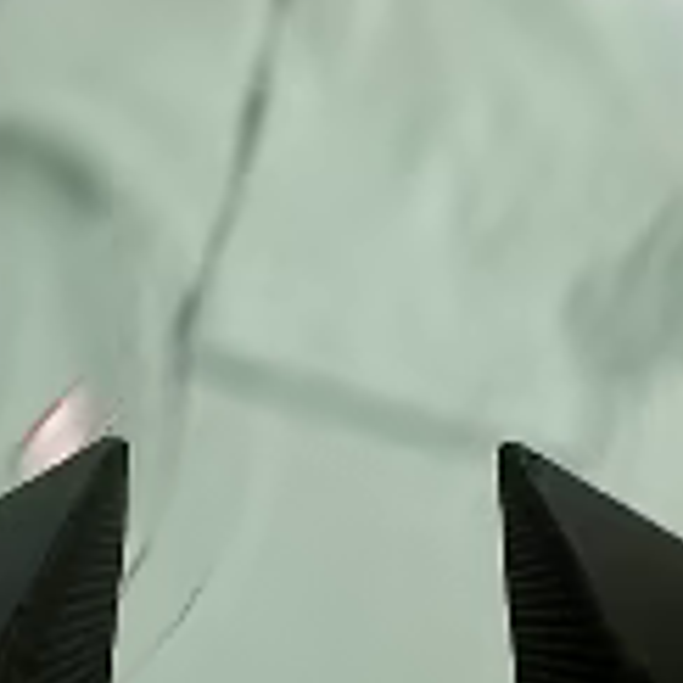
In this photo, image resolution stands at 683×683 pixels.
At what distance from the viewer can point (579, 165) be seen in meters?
0.418

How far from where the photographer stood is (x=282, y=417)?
0.362m

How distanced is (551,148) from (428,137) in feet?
0.166

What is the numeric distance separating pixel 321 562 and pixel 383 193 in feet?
0.343

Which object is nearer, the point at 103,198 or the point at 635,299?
the point at 103,198

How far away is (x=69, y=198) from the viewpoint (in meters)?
0.315

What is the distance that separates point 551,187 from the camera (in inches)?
16.23

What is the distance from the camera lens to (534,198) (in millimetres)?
408

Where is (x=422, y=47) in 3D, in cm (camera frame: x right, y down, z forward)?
(2.3, -8.2, 37.3)

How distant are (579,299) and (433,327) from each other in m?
0.061

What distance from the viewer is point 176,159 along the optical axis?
0.331 m

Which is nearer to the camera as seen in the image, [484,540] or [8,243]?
[8,243]

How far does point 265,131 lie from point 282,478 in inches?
3.68

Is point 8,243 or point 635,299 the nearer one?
point 8,243

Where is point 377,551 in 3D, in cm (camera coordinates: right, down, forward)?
(1.0, 6.0, 39.1)

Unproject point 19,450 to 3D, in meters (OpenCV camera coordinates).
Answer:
(-0.076, 0.026, 0.318)

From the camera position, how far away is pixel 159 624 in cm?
35.0

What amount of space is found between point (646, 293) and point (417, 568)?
0.122 meters

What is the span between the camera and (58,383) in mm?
321

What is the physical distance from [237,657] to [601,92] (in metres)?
0.204

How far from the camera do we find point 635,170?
43.4cm
